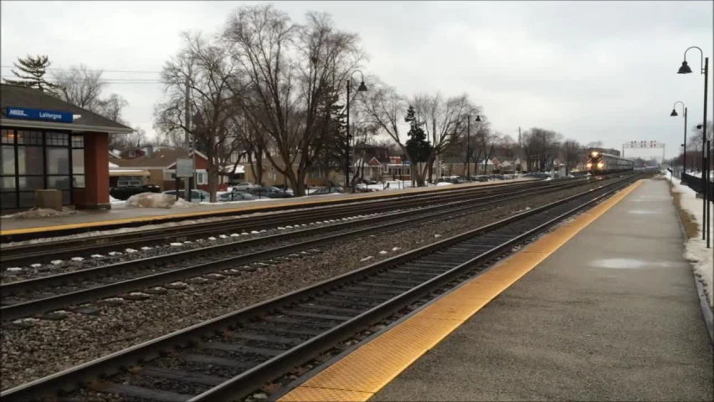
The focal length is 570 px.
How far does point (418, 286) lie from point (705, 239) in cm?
909

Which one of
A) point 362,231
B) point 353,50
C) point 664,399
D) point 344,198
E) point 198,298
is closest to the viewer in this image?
point 664,399

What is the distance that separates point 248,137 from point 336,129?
9376mm

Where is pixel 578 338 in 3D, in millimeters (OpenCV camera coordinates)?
(2356, 1463, 6039)

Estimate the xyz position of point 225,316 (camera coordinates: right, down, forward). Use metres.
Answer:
(-1.53, 1.34, 6.62)

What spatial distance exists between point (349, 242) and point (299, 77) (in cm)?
3020

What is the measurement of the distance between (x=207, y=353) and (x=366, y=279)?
4338 millimetres

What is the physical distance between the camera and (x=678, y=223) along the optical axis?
19.2m

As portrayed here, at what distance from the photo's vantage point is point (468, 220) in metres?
21.3

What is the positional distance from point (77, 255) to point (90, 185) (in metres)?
11.8

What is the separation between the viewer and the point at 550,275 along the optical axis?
32.2 ft

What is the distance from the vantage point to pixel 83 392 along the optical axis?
15.5 feet

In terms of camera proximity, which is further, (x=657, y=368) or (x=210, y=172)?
(x=210, y=172)

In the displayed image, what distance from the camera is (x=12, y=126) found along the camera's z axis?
19.4 m

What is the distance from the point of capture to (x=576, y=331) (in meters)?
6.34

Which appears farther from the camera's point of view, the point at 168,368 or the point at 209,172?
the point at 209,172

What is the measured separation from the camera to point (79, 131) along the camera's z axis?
21.8 meters

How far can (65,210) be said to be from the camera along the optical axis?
20.6 metres

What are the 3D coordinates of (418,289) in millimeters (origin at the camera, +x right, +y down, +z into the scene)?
(905, 1308, 8422)

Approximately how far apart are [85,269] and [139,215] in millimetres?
10537

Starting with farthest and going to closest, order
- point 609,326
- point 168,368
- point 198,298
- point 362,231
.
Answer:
point 362,231, point 198,298, point 609,326, point 168,368

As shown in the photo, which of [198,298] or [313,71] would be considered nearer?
[198,298]

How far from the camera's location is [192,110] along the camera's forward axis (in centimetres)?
4931
